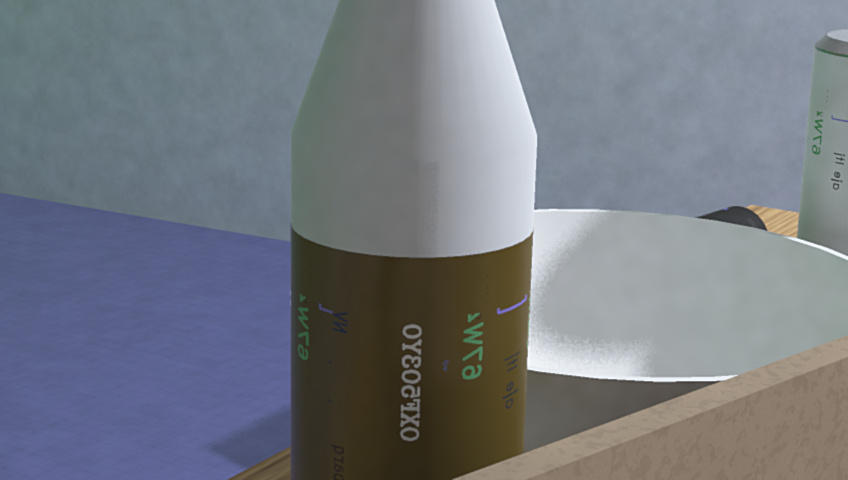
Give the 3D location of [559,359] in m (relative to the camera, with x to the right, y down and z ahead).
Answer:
(0.051, 0.045, 0.596)

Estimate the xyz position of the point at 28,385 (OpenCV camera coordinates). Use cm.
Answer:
(-66.7, 24.5, 267.5)

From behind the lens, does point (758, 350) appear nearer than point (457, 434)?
No

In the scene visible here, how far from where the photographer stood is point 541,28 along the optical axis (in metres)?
3.164

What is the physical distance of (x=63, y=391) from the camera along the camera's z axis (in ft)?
8.703

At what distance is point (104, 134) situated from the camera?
372.6 cm

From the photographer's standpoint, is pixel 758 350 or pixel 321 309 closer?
pixel 321 309

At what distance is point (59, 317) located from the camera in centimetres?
301.8

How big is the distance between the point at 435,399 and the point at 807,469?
0.373 feet

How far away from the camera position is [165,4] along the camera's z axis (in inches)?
140.19

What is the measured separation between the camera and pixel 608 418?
17.56 inches

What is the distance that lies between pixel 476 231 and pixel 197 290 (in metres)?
2.872

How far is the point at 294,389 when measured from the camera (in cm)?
39.5

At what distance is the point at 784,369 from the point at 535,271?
0.660 ft

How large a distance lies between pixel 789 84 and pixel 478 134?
2.701m

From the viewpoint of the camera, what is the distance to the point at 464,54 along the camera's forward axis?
0.363 metres

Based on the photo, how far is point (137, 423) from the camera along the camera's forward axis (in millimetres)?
2528

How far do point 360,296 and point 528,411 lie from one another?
0.331ft

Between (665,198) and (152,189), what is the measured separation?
124.8 centimetres

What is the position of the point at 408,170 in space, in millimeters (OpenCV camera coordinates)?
(-4, -16, 359)
